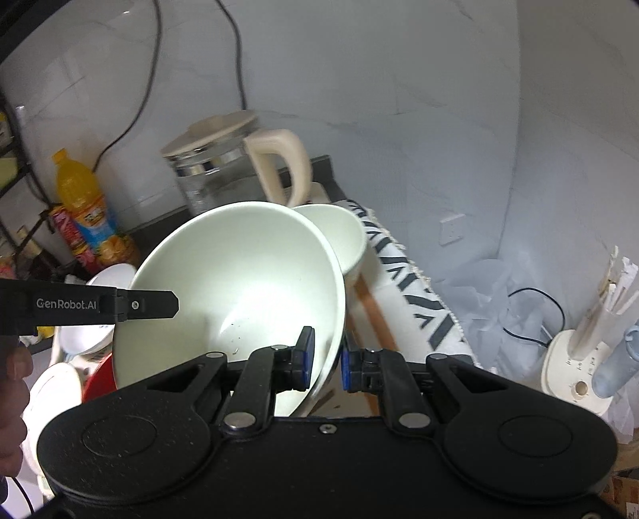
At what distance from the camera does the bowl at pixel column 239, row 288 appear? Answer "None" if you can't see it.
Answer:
7.9 inches
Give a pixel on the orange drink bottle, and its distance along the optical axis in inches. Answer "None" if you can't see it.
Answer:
column 86, row 211, 16.0 inches
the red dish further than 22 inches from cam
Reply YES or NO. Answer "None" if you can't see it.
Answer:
NO
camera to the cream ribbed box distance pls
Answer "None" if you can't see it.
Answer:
None
